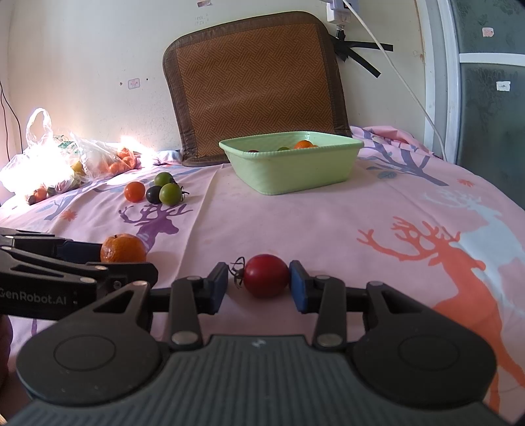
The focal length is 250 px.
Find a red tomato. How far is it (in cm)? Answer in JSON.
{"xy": [266, 275], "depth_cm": 13.0}
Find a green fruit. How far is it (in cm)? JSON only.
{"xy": [170, 196], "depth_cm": 27.9}
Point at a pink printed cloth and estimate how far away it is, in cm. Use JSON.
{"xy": [412, 222], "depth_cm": 20.2}
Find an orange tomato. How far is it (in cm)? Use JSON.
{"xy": [134, 191], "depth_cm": 30.7}
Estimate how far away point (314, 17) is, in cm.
41.4
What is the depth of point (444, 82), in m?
0.420
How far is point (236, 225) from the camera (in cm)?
23.0
